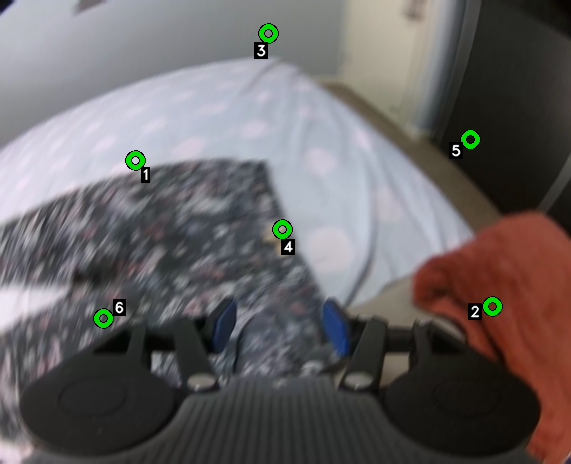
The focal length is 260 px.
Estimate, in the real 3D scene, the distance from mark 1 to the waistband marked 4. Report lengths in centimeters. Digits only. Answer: 36.3
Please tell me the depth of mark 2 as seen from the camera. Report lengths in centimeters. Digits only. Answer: 17.1
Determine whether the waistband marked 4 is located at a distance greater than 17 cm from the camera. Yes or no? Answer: Yes
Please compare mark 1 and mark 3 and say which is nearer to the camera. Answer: mark 1
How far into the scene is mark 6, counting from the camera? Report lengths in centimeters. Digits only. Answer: 25.3
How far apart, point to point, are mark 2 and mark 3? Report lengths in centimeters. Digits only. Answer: 193.9
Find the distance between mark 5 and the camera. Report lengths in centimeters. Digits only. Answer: 105.2
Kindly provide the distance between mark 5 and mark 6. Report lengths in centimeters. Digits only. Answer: 150.1
